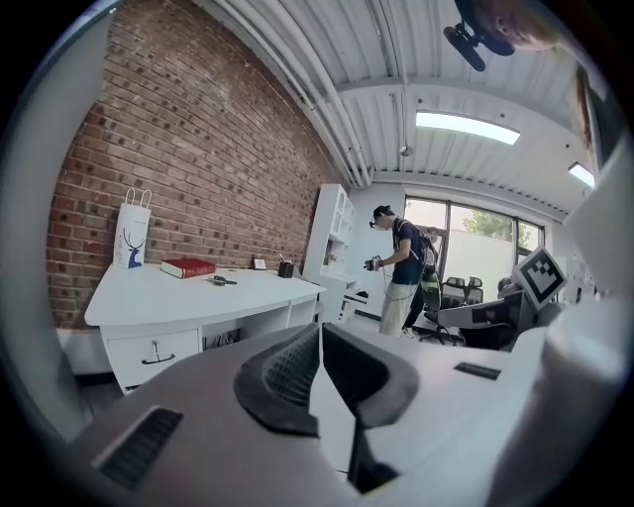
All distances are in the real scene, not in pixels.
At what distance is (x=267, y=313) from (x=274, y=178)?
113.9cm

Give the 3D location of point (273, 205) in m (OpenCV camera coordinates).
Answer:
(-0.407, -0.437, 1.333)

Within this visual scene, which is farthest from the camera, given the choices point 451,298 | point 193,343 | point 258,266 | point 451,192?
point 451,192

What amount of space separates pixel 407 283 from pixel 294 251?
4.120 ft

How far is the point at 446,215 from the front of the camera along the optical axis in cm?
242.7

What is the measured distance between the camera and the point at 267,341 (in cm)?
7.7

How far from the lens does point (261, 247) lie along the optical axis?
129.0cm

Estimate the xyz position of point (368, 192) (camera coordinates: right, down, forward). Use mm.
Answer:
(1039, -1231, 2877)

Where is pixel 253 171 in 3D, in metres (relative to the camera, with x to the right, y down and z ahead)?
(-0.512, -0.640, 1.053)

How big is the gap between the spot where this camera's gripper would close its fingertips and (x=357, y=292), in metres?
1.77

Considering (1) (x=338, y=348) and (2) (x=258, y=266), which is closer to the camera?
(1) (x=338, y=348)

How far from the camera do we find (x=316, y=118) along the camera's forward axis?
1384 mm

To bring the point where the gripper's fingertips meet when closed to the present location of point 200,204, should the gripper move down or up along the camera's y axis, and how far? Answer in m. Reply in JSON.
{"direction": "up", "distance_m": 0.352}

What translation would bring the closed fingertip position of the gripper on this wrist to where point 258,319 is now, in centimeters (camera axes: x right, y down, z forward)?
(-42.6, 42.0, 84.9)

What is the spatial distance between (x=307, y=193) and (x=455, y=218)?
2.95 meters

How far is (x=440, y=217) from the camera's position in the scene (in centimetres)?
250.0

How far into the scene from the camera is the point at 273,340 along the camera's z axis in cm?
7.9

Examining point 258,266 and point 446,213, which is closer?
point 258,266

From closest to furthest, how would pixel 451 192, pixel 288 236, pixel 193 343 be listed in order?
1. pixel 193 343
2. pixel 288 236
3. pixel 451 192

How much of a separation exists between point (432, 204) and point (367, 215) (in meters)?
1.46

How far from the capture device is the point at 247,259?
1182 mm

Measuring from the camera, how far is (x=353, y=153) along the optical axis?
200.4cm

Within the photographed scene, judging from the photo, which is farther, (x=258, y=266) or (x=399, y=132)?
(x=399, y=132)

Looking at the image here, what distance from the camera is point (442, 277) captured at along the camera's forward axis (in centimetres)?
232.6

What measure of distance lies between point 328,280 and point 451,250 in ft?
8.43

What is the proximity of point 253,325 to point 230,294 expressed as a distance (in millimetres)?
535

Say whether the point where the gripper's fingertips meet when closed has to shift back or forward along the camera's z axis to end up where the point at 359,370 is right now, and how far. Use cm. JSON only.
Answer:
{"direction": "back", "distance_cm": 4.1}
